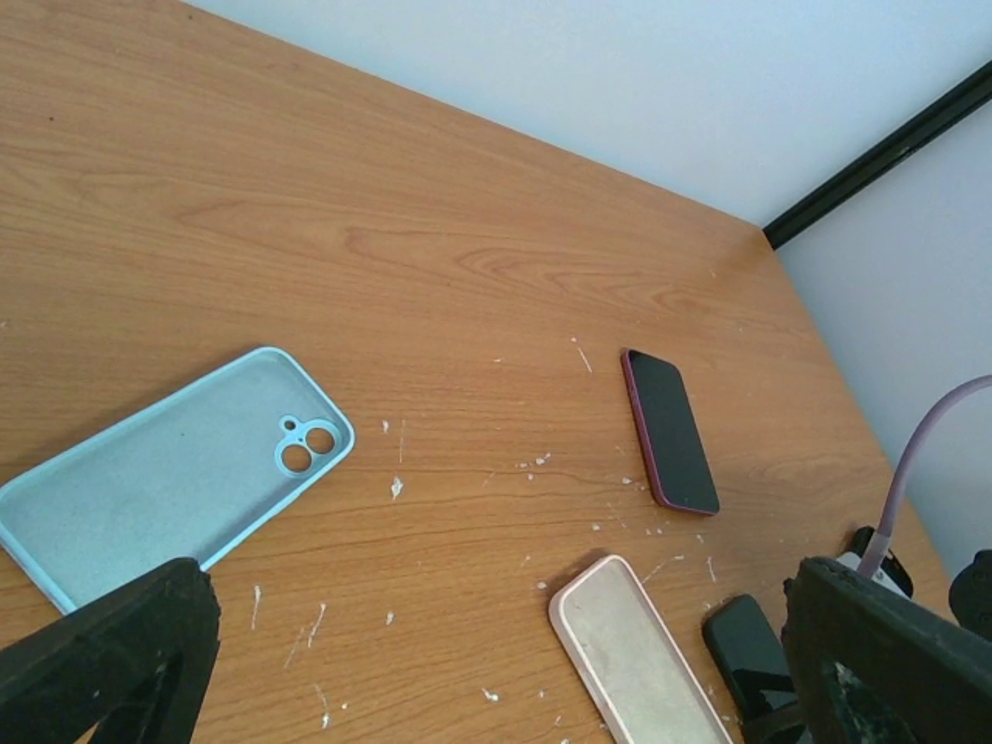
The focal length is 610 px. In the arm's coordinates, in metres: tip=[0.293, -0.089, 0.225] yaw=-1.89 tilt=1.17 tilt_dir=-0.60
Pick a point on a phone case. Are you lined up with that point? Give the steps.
Phone case: at (188, 476)
Spot straight below the gripper: (201, 733)
Gap right in the picture ~ -0.036 m
Gap up in the picture ~ 0.103 m
Picture right, in the arm's axes = (cos(yaw), sin(yaw)) = (cos(-1.89), sin(-1.89)) = (-0.314, -0.949)
Picture up, in the arm's axes = (-sin(yaw), cos(yaw)) = (0.949, -0.314)
Move = gap right * picture right + gap up * picture up = -0.036 * (-0.314, -0.949) + 0.103 * (0.949, -0.314) = (0.109, 0.002) m
Target = tip + move = (0.293, -0.089) + (0.109, 0.002) = (0.402, -0.087) m
Distance to move = sqrt(0.109**2 + 0.002**2) = 0.109 m
Lined up (within 0.02 m)? 0.109 >= 0.02, so no
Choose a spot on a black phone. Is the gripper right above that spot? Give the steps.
Black phone: at (679, 476)
Spot straight below the gripper: (201, 733)
Gap right in the picture ~ 0.307 m
Gap up in the picture ~ 0.199 m
Picture right, in the arm's axes = (cos(yaw), sin(yaw)) = (cos(-1.89), sin(-1.89)) = (-0.314, -0.949)
Picture up, in the arm's axes = (-sin(yaw), cos(yaw)) = (0.949, -0.314)
Move = gap right * picture right + gap up * picture up = 0.307 * (-0.314, -0.949) + 0.199 * (0.949, -0.314) = (0.092, -0.354) m
Target = tip + move = (0.293, -0.089) + (0.092, -0.354) = (0.385, -0.443) m
Distance to move = sqrt(0.092**2 + (-0.354)**2) = 0.366 m
Lined up (within 0.02 m)? 0.366 >= 0.02, so no
